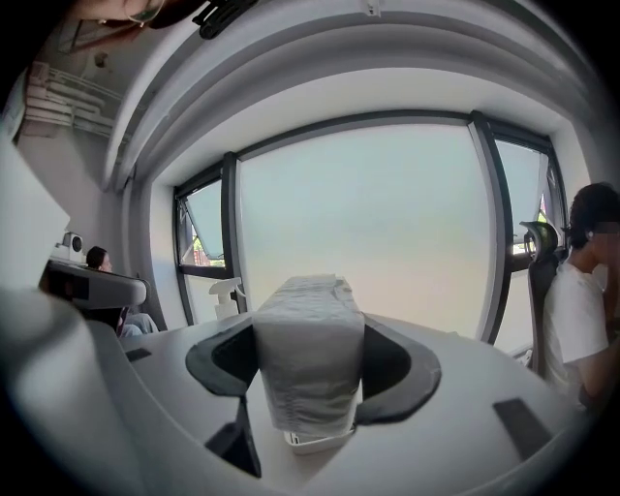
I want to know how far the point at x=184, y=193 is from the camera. approx. 109.8 cm
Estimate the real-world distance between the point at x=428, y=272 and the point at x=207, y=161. approx. 160.8 cm
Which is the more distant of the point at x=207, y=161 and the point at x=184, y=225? the point at x=184, y=225
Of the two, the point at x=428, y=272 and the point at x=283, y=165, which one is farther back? the point at x=283, y=165
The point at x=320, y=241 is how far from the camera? approx. 79.2 cm
